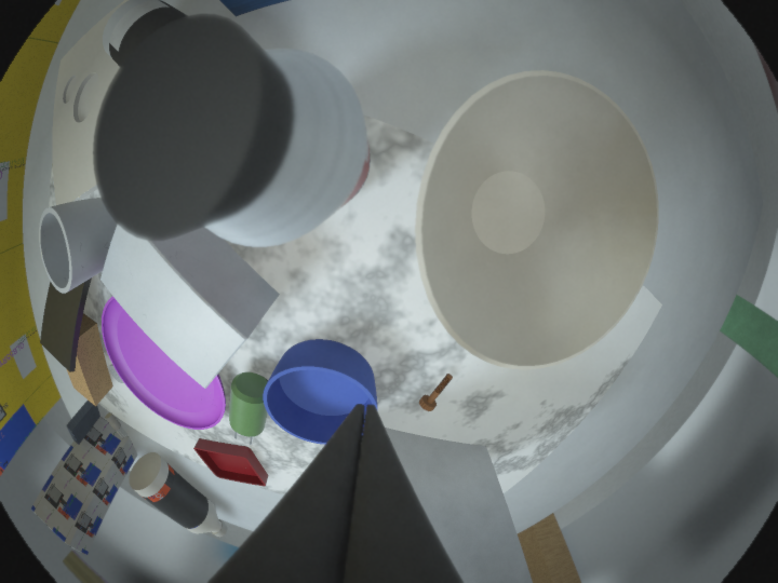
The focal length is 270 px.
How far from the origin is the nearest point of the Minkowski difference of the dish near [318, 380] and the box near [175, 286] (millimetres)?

25

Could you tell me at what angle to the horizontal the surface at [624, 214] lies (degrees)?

57

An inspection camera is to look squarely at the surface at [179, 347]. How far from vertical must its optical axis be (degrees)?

0

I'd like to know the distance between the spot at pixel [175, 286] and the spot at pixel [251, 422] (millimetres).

109

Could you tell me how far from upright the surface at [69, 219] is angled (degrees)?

0

